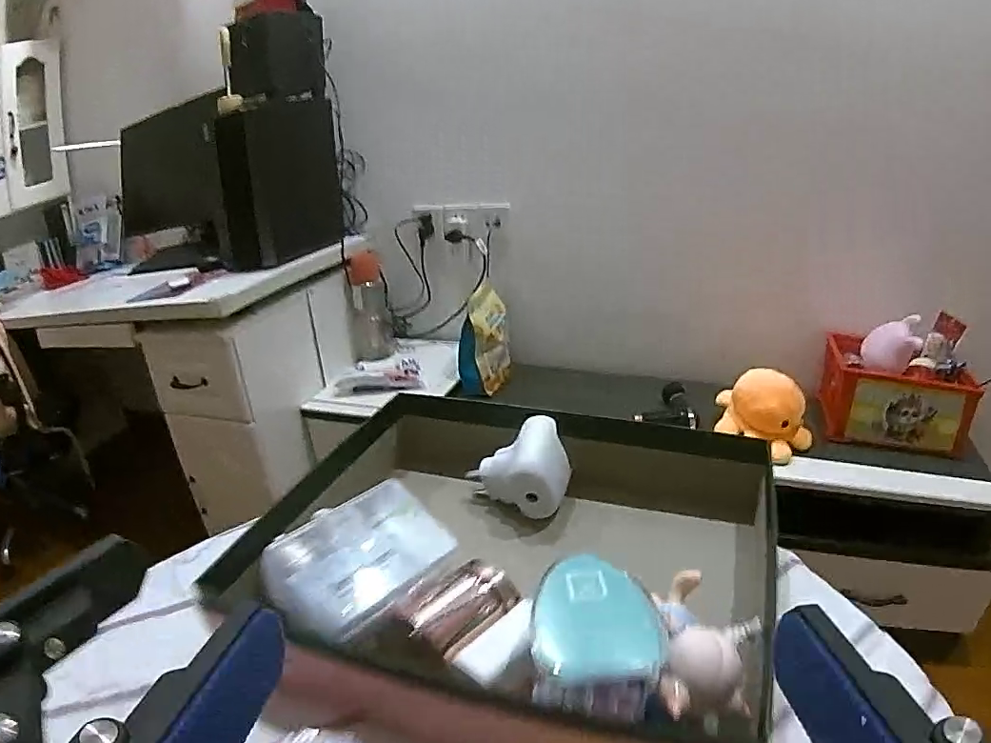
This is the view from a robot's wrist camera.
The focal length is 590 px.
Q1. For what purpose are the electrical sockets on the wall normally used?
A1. Supplying power to electrical devices.

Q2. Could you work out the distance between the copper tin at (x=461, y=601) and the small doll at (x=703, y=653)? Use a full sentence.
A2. As the crow flies, the copper tin at (x=461, y=601) to the small doll at (x=703, y=653) is 115 mm.

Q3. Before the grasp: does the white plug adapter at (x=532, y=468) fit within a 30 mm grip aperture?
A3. no

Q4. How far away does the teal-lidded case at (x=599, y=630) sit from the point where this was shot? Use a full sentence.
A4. Looking through the camera, the teal-lidded case at (x=599, y=630) is about 222 mm away.

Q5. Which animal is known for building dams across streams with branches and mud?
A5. The beaver.

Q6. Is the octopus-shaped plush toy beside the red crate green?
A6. No, the octopus-shaped plush toy is not green.

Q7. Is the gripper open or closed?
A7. The gripper is open.

